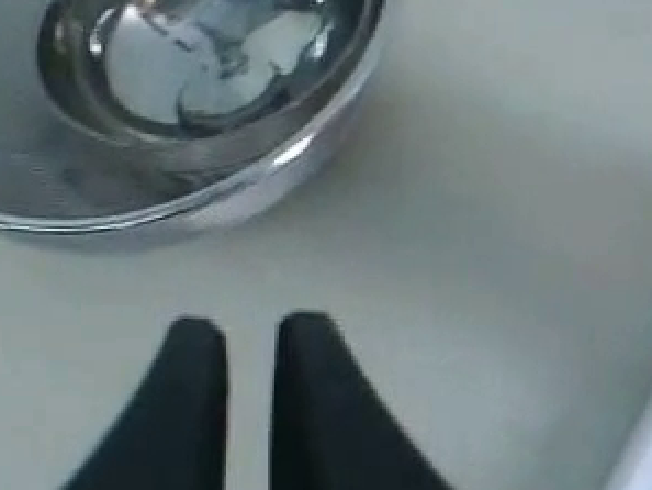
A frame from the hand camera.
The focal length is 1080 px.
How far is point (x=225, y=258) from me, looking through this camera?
Close to 0.429 metres.
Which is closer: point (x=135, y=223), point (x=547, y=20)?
Closer: point (x=135, y=223)
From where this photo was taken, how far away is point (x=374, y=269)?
Maybe 0.416 metres.
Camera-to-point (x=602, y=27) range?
0.463 metres from the camera.
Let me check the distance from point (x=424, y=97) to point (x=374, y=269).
About 0.086 metres.
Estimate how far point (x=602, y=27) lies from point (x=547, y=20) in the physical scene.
Looks like 0.023 metres.
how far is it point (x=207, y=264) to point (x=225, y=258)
About 0.007 metres, straight-line.
